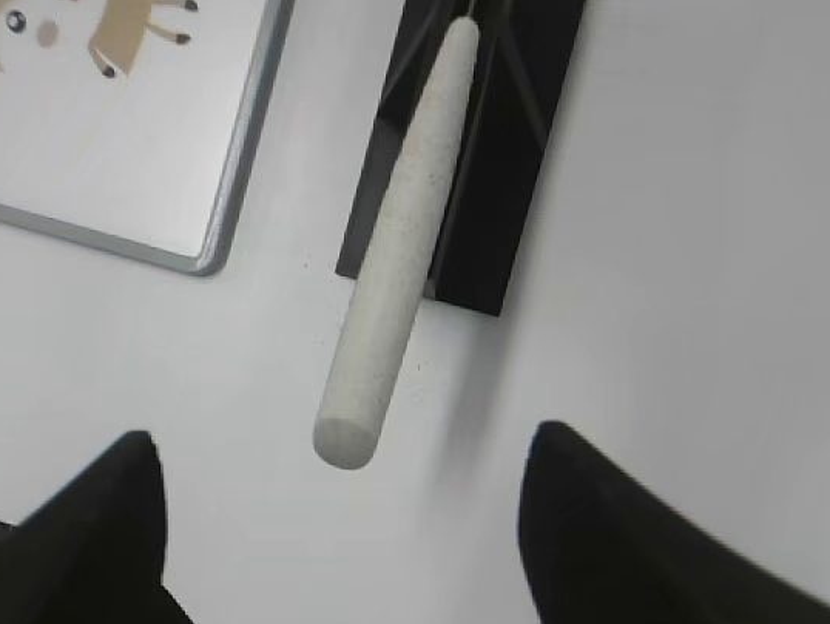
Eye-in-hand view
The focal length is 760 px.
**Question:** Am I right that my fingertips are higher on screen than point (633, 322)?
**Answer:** No.

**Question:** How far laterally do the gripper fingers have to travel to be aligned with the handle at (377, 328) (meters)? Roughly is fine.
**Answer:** Just about 0.01m right.

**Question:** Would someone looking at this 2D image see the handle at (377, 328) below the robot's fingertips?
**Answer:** No.

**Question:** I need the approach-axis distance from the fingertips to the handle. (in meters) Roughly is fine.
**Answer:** About 0.09m.

